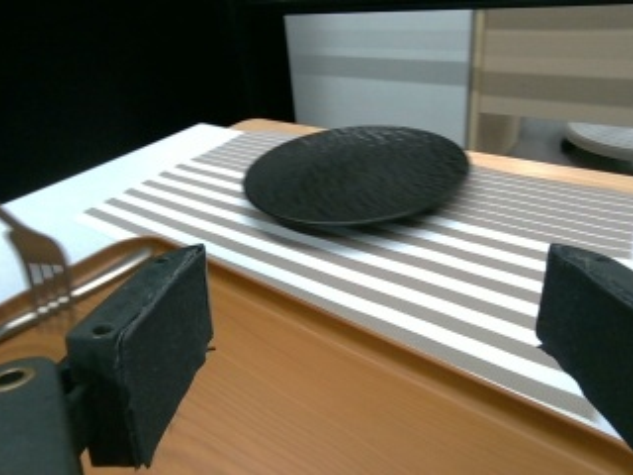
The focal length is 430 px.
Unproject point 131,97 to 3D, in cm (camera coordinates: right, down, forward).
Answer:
(-46.1, -34.9, 109.5)

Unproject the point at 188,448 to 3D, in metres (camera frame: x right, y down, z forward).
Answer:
(-0.059, 0.098, 0.202)

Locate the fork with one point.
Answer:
[40, 266]

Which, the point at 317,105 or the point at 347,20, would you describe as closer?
the point at 347,20

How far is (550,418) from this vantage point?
182 mm

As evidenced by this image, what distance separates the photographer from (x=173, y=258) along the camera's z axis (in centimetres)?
8.8

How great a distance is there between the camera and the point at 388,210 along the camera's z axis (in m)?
0.338

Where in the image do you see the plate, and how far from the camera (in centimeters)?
(357,173), 41.7 centimeters

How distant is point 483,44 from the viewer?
128.8 centimetres

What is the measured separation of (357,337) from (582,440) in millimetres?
115

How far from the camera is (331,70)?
159.8 cm

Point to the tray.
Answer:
(315,394)

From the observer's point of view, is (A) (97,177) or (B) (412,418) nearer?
(B) (412,418)

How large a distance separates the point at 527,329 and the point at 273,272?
17.0cm

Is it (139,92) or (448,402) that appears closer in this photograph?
(448,402)

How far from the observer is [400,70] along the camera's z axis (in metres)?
1.442

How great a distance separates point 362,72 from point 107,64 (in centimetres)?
84.2

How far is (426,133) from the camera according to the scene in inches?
17.38

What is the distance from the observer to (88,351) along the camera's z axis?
6.2cm

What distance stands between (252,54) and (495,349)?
53.04 inches

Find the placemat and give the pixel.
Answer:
(511, 258)
